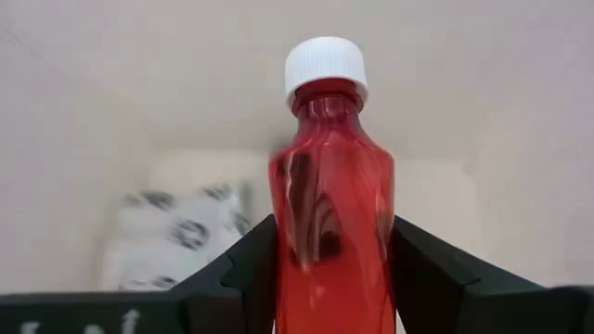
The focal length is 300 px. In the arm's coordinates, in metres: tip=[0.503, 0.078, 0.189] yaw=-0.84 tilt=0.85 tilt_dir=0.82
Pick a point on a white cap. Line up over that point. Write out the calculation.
White cap: pixel (326, 63)
Spot straight below the gripper: (327, 222)
Error right in the image ≈ 0.003 m
Error up in the image ≈ 0.033 m
Image right, in the arm's axes = (cos(yaw), sin(yaw)) = (cos(-0.84), sin(-0.84)) = (0.667, -0.745)
Image up, in the arm's axes = (-sin(yaw), cos(yaw)) = (0.745, 0.667)
Move = error right × image right + error up × image up = 0.003 × (0.667, -0.745) + 0.033 × (0.745, 0.667) = (0.027, 0.020) m
Goal = tip + move = (0.503, 0.078) + (0.027, 0.020) = (0.530, 0.098) m
Distance to move = √(0.027² + 0.020²) = 0.034 m
Lined up already (within 0.02 m)? 0.034 ≥ 0.02, so no
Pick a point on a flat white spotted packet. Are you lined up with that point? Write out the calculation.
Flat white spotted packet: pixel (163, 231)
Spot straight below the gripper: (327, 222)
Error right in the image ≈ -0.148 m
Error up in the image ≈ 0.044 m (measured parallel to the ground, though from here the point appears below the landing spot)
Image right, in the arm's axes = (cos(yaw), sin(yaw)) = (cos(-0.84), sin(-0.84)) = (0.667, -0.745)
Image up, in the arm's axes = (-sin(yaw), cos(yaw)) = (0.745, 0.667)
Move = error right × image right + error up × image up = -0.148 × (0.667, -0.745) + 0.044 × (0.745, 0.667) = (-0.066, 0.140) m
Goal = tip + move = (0.503, 0.078) + (-0.066, 0.140) = (0.437, 0.218) m
Distance to move = √((-0.066)² + 0.140²) = 0.155 m
Lined up (within 0.02 m)? 0.155 ≥ 0.02, so no
